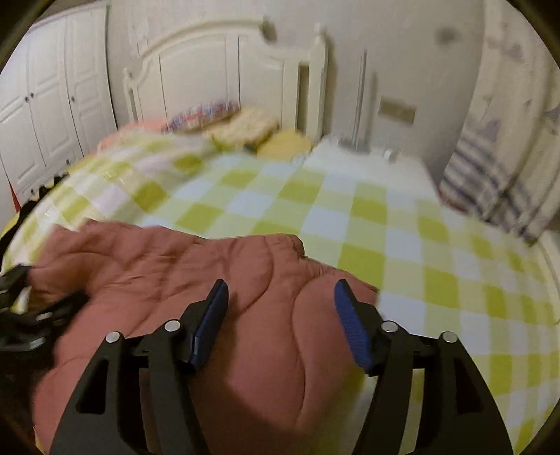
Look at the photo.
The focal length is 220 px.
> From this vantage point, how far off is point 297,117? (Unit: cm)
97.6
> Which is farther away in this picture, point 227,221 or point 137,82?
point 137,82
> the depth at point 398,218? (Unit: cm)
30.9
